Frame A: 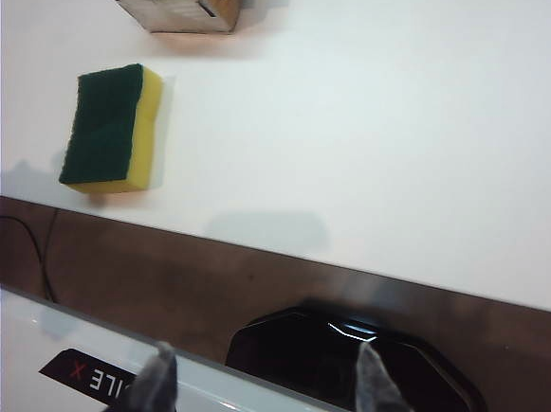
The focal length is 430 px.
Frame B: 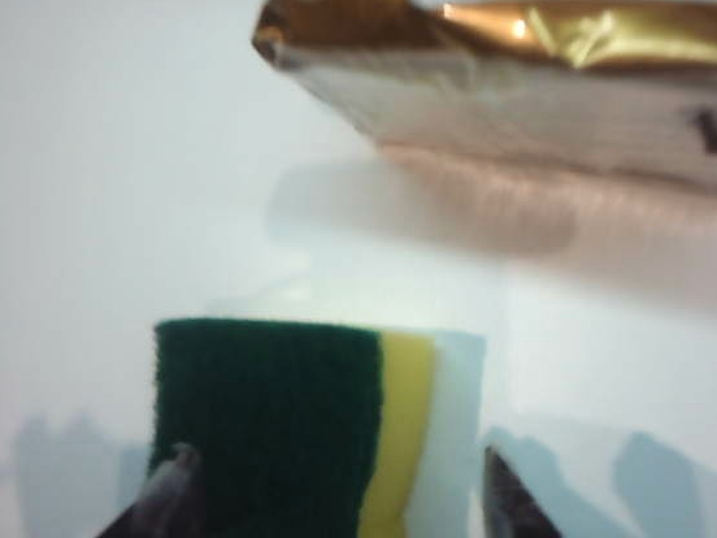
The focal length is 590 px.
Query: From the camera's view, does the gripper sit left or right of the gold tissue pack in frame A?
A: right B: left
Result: A
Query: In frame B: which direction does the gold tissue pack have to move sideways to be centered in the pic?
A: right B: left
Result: B
